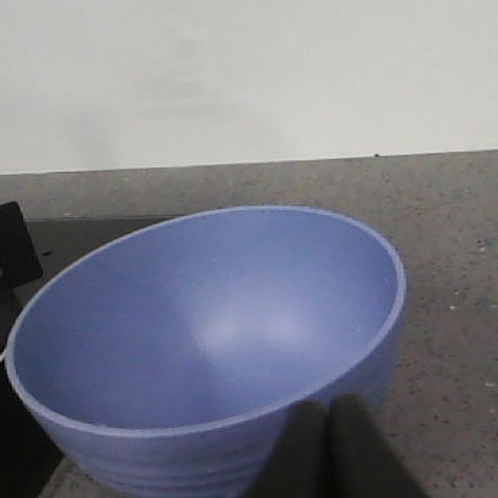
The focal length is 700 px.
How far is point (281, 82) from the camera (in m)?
0.545
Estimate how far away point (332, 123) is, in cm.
55.6
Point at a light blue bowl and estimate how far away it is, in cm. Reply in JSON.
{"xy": [162, 359], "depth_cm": 31.9}
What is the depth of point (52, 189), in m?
0.566
